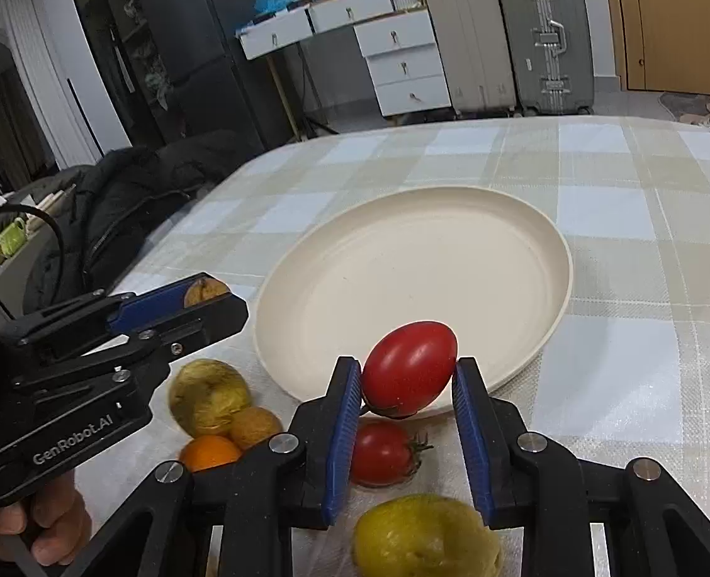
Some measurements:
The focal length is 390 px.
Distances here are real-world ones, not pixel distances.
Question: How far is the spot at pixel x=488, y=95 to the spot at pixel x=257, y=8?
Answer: It's about 179.5 centimetres.

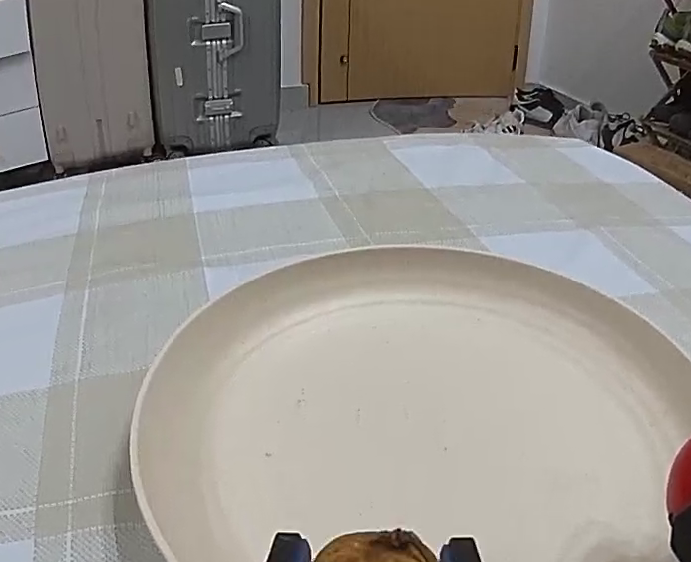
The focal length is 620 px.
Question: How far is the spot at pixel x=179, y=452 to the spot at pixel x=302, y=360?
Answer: It's about 7.6 centimetres.

